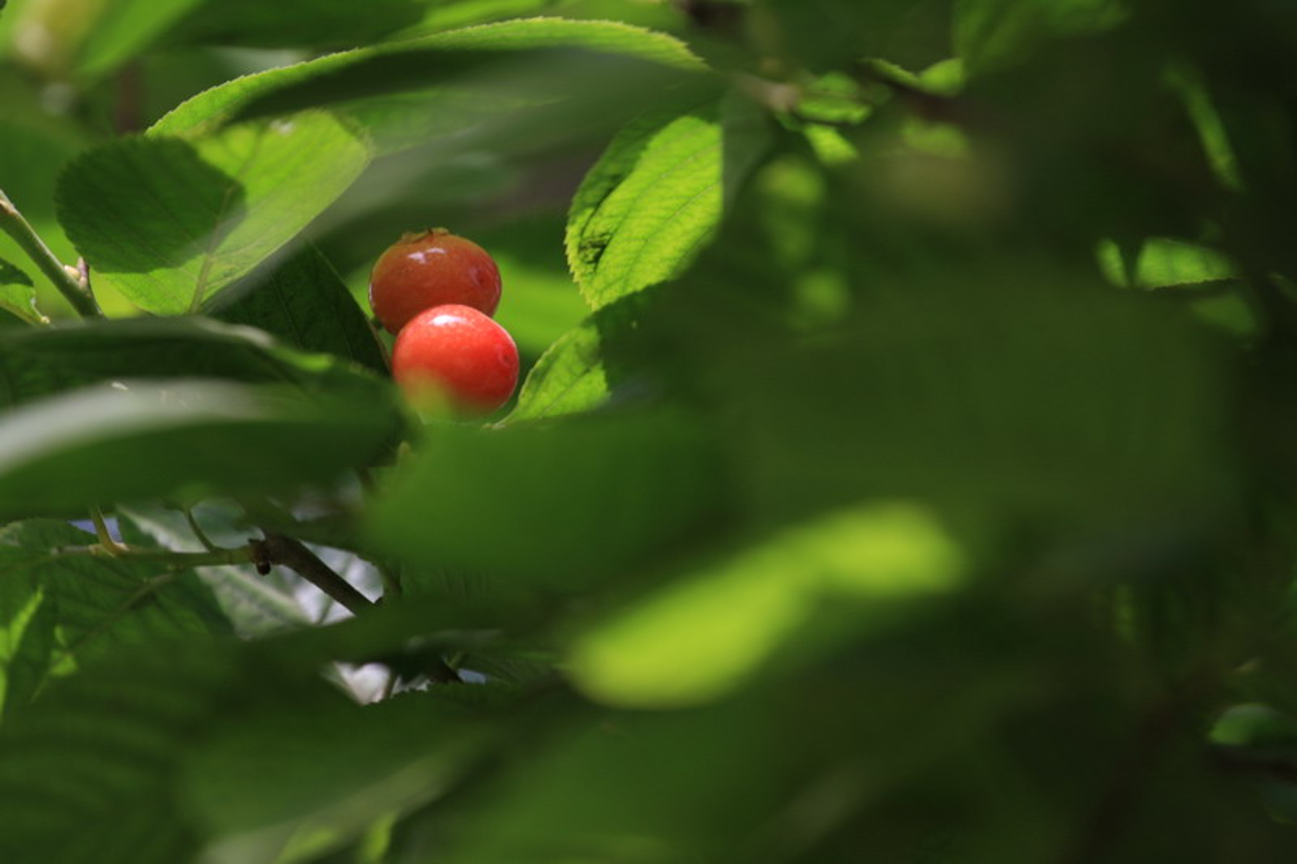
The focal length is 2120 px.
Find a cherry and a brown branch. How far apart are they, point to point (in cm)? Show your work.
Cherry: pixel (432, 278), depth ≈ 26.7 cm
Brown branch: pixel (307, 569), depth ≈ 24.1 cm
Gap in the image plane ≈ 3.7 cm
Depth gap = 26.7 − 24.1 = 2.6 cm
Total distance = √(gap in the image plane² + depth gap²) = √(3.7² + 2.6²) = 4.5 cm
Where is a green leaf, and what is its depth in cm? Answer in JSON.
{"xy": [423, 67], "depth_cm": 19.7}
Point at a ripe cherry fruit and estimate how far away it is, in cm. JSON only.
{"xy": [456, 359], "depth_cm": 24.8}
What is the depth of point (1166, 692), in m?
0.171
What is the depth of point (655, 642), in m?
0.144
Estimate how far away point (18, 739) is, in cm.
19.0
